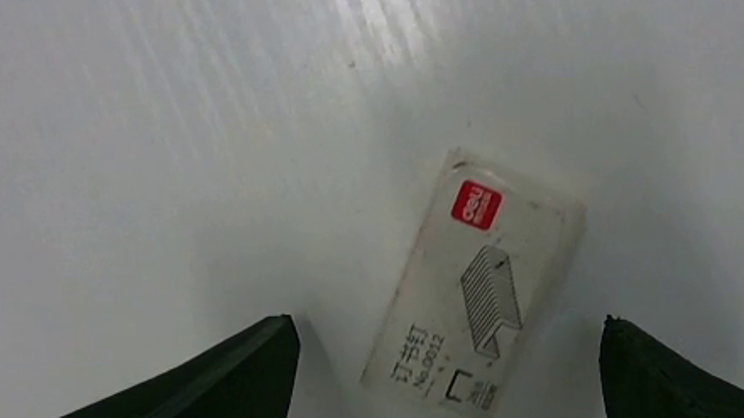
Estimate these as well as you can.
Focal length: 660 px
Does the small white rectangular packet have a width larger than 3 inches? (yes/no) no
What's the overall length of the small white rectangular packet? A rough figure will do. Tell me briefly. Looks like 2 inches.
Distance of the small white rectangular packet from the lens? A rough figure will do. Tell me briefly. Depth: 5 inches.
